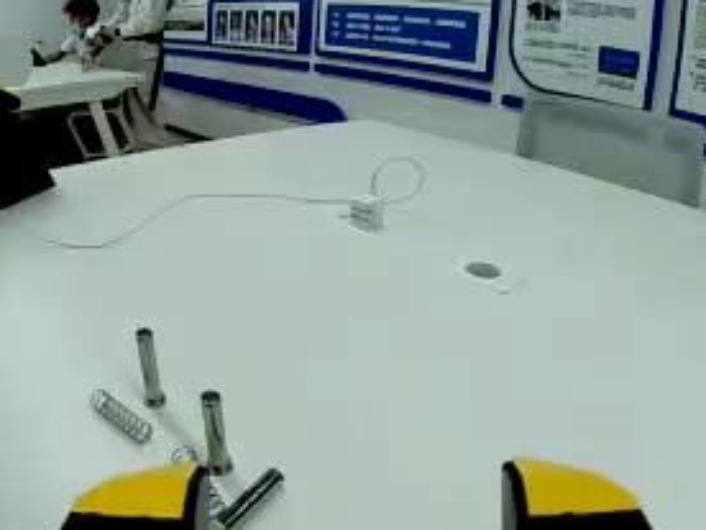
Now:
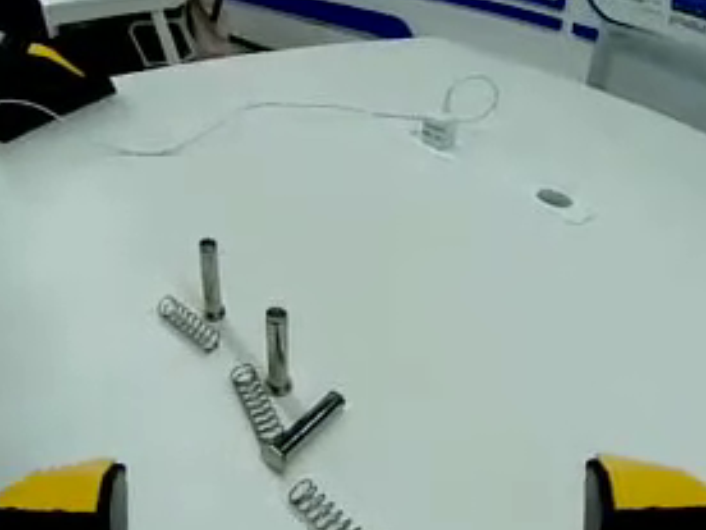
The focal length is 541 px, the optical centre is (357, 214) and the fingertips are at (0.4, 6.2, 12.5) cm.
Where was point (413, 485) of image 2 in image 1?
out of view
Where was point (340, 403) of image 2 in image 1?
[279, 479]
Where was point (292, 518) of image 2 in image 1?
out of view
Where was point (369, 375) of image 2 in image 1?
[305, 451]
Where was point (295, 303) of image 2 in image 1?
[227, 386]
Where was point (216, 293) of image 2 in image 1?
[155, 380]
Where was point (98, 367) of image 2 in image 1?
[43, 454]
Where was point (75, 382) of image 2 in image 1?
[23, 469]
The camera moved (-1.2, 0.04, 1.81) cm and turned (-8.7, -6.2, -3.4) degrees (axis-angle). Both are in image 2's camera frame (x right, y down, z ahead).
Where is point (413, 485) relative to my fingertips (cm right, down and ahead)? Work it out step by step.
In image 1: out of view, so can't triangulate
Estimated depth ≈ 25.3 cm
Right of the camera ≈ 2.9 cm
Down from the camera ≈ 14.0 cm
From the fingertips = (right, down, depth) - fingertips = (2.9, 14.0, 25.3) - (0.4, 6.2, 12.5) = (2.5, 7.8, 12.8) cm
Would closing now pinch that exact spot? no
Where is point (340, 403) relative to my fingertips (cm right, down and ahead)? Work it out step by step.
In image 1: (279, 479)
Lens distortion: too large to triangulate
Estimated depth ≈ 29.2 cm
Right of the camera ≈ -1.0 cm
Down from the camera ≈ 10.7 cm
From the fingertips = (right, down, depth) - fingertips = (-1.0, 10.7, 29.2) - (0.4, 6.2, 12.5) = (-1.4, 4.5, 16.7) cm
Would closing now pinch that exact spot? no
